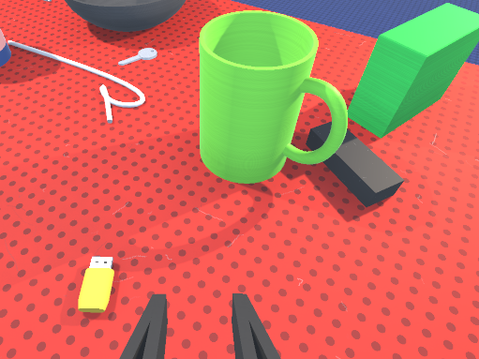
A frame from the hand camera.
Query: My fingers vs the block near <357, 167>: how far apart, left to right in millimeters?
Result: right 125
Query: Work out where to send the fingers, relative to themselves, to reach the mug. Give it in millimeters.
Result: right 37, then up 34, then forward 147
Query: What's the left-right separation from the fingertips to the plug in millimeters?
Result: left 65
